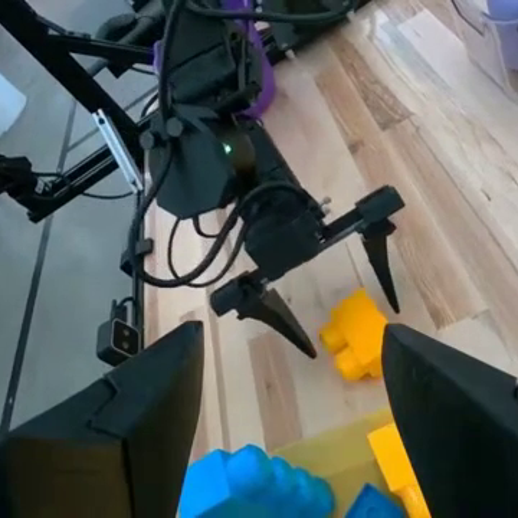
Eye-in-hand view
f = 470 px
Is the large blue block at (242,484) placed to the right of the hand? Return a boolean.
False
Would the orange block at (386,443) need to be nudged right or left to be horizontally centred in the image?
Left
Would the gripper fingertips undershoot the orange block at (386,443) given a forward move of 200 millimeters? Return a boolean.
False
